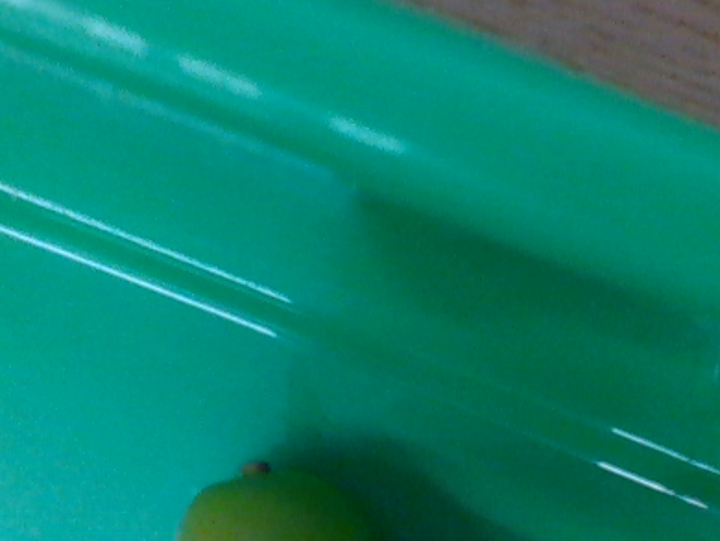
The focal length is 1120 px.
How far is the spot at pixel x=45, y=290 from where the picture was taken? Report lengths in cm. around 21.0 centimeters
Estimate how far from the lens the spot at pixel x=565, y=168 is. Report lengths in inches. around 3.0 inches
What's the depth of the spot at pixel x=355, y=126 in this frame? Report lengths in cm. around 7.8 centimeters
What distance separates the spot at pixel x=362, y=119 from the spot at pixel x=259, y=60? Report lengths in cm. around 0.8 centimeters
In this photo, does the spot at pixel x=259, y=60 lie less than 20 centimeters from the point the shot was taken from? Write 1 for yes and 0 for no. 1
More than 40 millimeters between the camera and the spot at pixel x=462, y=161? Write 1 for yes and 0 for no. 1
